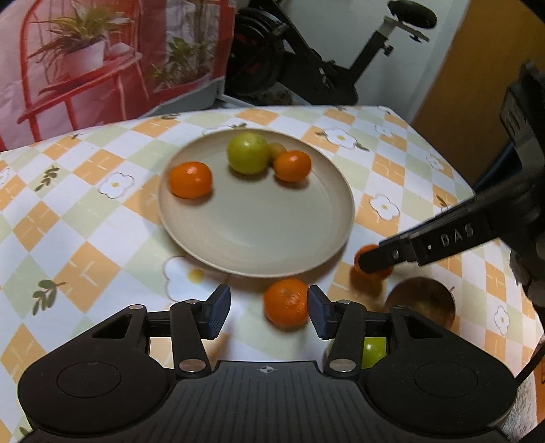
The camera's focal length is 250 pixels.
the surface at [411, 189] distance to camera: 33.1 centimeters
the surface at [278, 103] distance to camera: 128.6 centimeters
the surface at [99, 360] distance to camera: 5.4 centimeters
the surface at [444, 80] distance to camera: 53.2 centimeters
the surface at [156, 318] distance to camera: 9.3 centimeters
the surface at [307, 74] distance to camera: 102.6 centimeters
